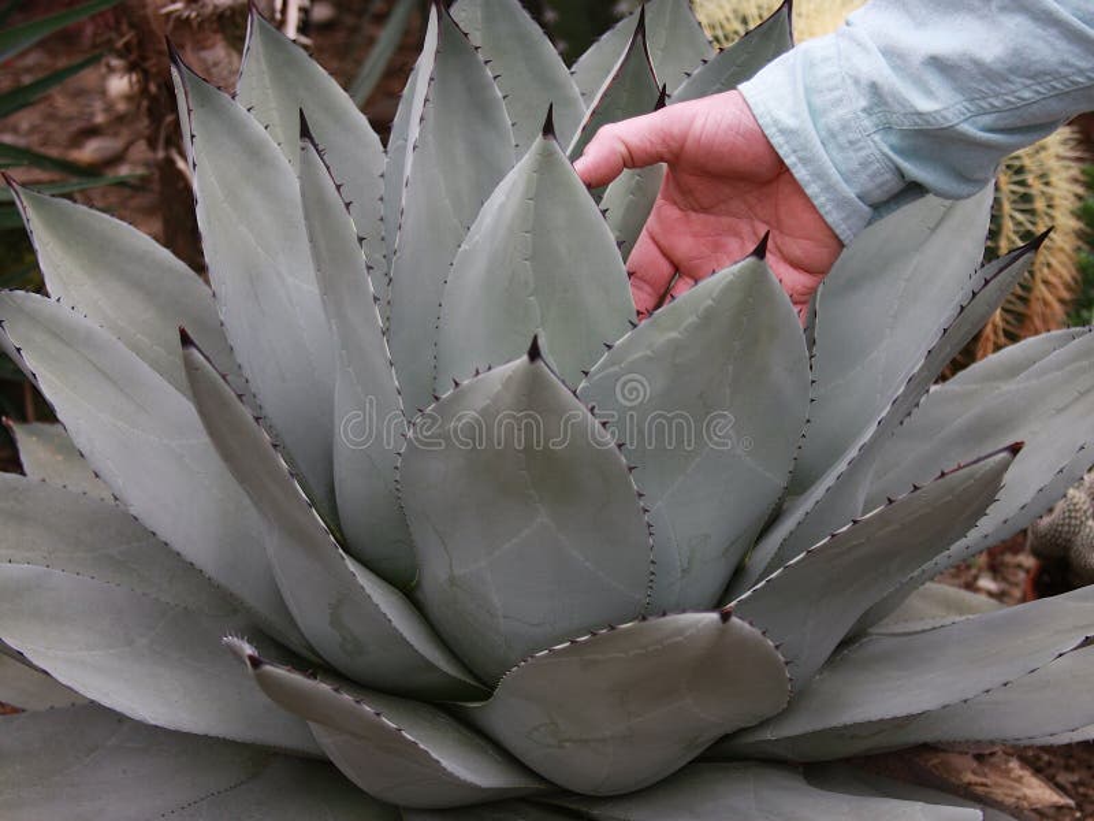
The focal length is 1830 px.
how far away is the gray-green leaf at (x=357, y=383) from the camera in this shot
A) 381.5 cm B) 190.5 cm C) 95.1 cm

C

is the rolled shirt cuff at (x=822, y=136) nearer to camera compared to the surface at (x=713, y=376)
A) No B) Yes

A

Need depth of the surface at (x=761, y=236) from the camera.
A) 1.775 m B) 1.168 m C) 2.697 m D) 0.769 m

B

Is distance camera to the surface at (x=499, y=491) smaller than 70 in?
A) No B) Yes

B

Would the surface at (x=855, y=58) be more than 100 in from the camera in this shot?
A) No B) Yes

A

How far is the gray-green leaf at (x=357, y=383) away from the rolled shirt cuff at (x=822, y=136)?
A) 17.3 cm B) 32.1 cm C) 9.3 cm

B

